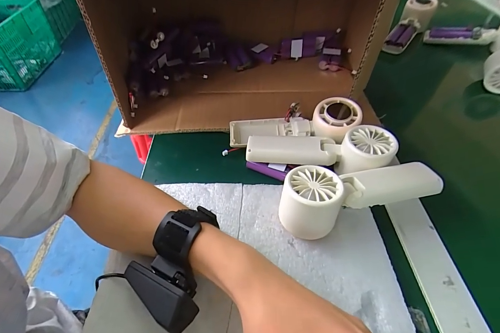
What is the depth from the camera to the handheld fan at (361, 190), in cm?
27.6
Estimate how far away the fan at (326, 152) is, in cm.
32.6
